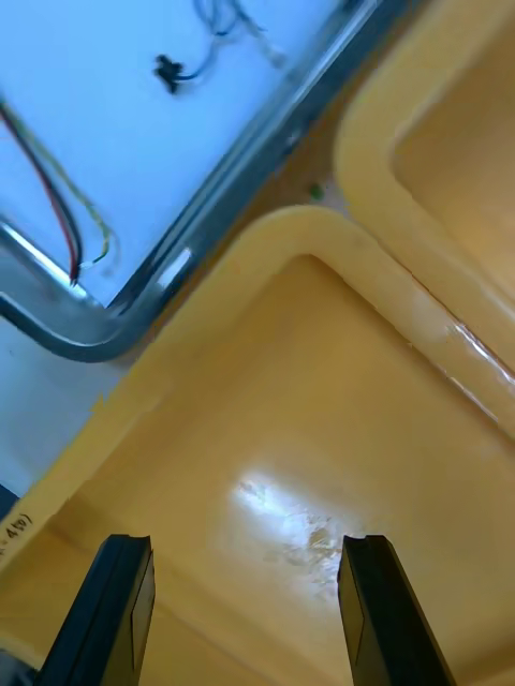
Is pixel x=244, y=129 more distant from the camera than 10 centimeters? yep
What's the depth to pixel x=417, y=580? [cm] The camera is 26.2 centimeters from pixel x=417, y=580.
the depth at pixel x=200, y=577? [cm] About 29.1 centimeters.
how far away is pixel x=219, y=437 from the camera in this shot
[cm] Depth: 24.4 centimeters.
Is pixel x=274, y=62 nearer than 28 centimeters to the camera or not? yep
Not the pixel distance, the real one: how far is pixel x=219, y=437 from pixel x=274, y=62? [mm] approx 185 millimeters
